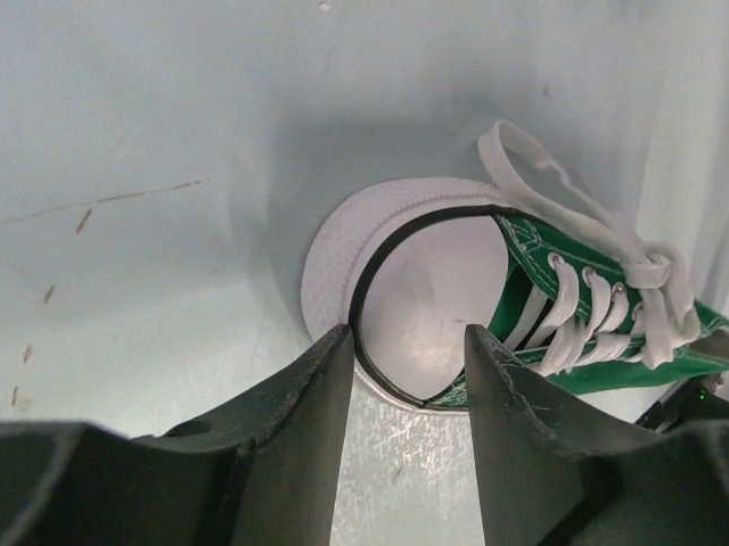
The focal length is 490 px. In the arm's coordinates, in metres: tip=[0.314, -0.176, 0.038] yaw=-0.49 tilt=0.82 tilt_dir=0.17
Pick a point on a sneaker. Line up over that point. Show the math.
Sneaker: pixel (442, 255)
Spot straight below the gripper: (387, 322)
Gap right in the image ≈ 0.020 m
Gap up in the image ≈ 0.018 m
Image right, in the arm's axes = (cos(yaw), sin(yaw)) = (cos(-0.49), sin(-0.49)) = (0.882, -0.471)
Image up, in the arm's axes = (-sin(yaw), cos(yaw)) = (0.471, 0.882)
Move = gap right × image right + gap up × image up = 0.020 × (0.882, -0.471) + 0.018 × (0.471, 0.882) = (0.026, 0.006) m
New position = tip + move = (0.314, -0.176) + (0.026, 0.006) = (0.340, -0.170) m
Length of the move = √(0.026² + 0.006²) = 0.027 m
Lined up before the move (within 0.02 m)? 0.027 ≥ 0.02, so no
